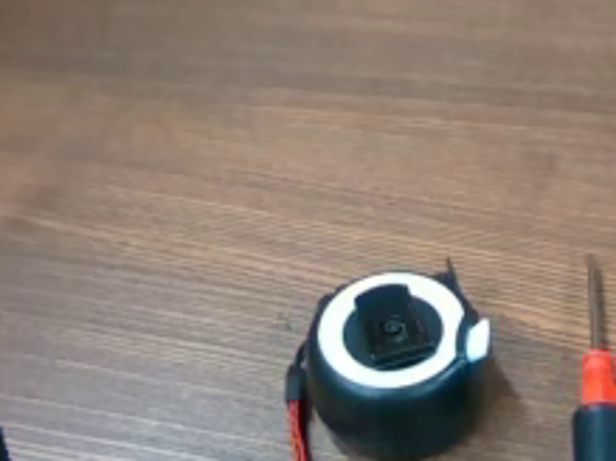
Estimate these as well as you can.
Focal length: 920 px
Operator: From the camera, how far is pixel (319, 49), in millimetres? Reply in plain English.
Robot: The camera is separated from pixel (319, 49) by 465 mm.
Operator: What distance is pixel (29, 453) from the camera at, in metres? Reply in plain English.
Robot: Relative to the camera, pixel (29, 453) sits at a depth of 0.308 m.
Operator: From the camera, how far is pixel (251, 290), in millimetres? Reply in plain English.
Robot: From the viewpoint of this photo, pixel (251, 290) is 346 mm away.
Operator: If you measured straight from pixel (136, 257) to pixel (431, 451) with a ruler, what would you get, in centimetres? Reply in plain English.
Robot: Pixel (136, 257) and pixel (431, 451) are 14.7 cm apart.
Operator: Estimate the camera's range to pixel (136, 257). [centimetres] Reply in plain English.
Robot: The distance between the lens and pixel (136, 257) is 36.9 cm.
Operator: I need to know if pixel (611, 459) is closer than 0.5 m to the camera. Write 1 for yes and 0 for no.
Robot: 1
